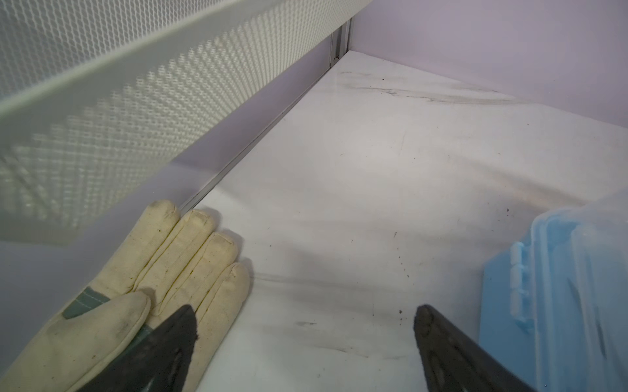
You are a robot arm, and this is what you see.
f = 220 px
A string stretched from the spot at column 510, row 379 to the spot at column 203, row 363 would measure 7.3 in.
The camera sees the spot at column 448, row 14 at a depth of 14.1 in.
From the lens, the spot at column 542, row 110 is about 13.4 in away.
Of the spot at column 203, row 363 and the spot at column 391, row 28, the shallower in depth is the spot at column 203, row 363.
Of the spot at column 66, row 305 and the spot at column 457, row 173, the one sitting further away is the spot at column 457, row 173.
